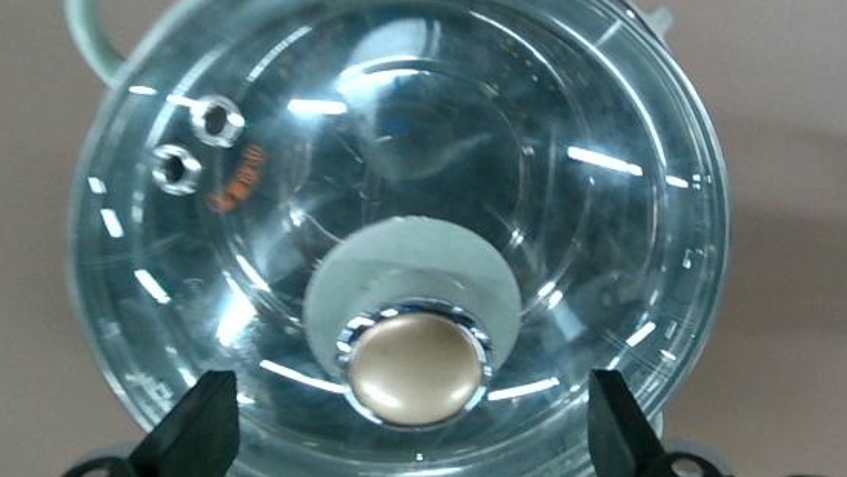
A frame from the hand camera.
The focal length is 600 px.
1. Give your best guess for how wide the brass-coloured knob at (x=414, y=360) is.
roughly 3.8 cm
